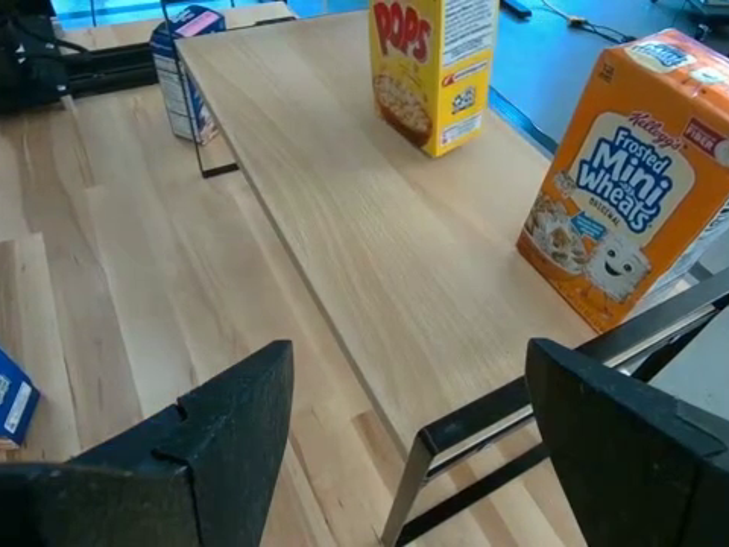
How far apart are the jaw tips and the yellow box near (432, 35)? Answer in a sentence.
That's about 23.1 cm.
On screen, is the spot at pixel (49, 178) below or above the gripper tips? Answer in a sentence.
The spot at pixel (49, 178) appears above the gripper tips in the image.
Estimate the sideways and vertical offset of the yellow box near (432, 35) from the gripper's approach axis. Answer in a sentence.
The alignment correction needed for the yellow box near (432, 35) in the gripper frame is 2.5 cm to the right and 8.5 cm up.
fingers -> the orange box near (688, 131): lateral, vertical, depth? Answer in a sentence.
The move is 10.8 cm to the right, 4.2 cm up and 9.3 cm forward.
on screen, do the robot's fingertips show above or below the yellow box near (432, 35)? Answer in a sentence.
In the photo, the robot's fingertips are below the yellow box near (432, 35).
